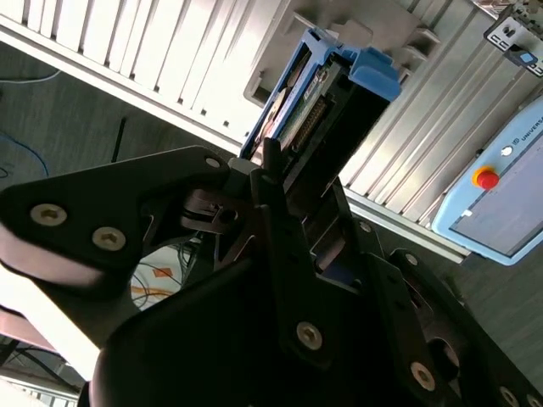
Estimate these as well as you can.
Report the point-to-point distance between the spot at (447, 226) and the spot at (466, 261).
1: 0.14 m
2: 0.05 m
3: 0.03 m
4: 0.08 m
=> 1
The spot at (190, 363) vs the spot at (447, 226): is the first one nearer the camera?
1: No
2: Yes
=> 2
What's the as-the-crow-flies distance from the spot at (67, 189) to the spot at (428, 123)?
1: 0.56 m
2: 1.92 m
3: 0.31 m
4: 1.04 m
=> 1
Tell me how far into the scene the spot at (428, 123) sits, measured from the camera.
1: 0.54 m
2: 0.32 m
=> 1
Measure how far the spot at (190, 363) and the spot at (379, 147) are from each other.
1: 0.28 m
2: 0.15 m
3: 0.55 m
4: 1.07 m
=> 3
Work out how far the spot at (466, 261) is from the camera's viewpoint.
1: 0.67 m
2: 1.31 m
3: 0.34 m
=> 1
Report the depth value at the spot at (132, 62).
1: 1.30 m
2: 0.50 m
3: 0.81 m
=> 2
